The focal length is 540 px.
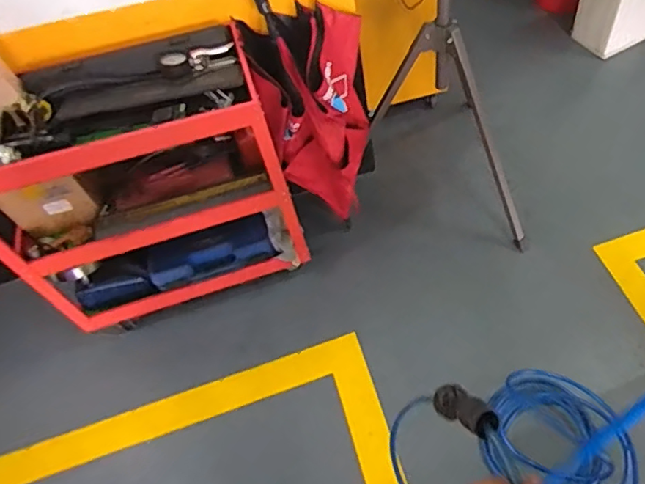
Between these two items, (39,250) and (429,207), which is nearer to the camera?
(39,250)

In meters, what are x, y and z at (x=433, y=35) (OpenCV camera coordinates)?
(0.311, -0.577, 1.460)

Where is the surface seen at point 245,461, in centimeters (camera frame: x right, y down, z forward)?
(-20.0, 60.5, 158.0)

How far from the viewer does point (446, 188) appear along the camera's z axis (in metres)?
1.959

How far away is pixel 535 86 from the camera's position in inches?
86.87

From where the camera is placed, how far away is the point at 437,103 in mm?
2152

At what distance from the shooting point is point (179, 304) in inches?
72.72

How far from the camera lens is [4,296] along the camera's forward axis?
1.995m

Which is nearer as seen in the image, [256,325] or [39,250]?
[39,250]

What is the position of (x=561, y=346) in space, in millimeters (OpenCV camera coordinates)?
(787, 345, 1687)

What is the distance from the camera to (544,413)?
140.0cm

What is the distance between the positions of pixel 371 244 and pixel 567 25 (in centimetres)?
142.3

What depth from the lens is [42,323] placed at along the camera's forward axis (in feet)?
6.281

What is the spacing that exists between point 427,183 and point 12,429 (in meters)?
1.568

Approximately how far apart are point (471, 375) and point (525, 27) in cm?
153.5

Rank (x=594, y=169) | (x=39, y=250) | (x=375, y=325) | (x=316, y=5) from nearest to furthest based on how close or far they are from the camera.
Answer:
1. (x=316, y=5)
2. (x=39, y=250)
3. (x=375, y=325)
4. (x=594, y=169)

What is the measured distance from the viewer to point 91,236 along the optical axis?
1561 millimetres

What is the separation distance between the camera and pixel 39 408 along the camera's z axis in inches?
75.63

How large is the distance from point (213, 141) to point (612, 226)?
5.292 ft

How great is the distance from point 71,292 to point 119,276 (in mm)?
144

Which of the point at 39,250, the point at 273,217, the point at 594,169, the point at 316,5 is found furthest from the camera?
the point at 594,169

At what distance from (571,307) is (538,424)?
1.529 ft
